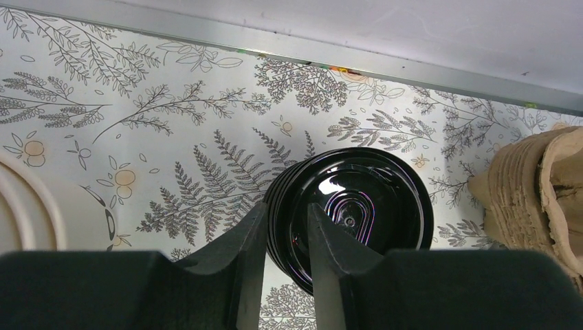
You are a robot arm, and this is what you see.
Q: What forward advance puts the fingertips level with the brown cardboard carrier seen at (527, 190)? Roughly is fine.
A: Estimated 4 centimeters.
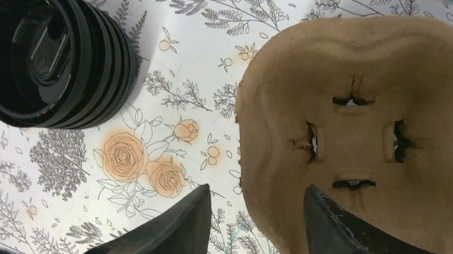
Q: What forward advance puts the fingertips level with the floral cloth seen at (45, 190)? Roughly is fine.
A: Estimated 7 centimeters.
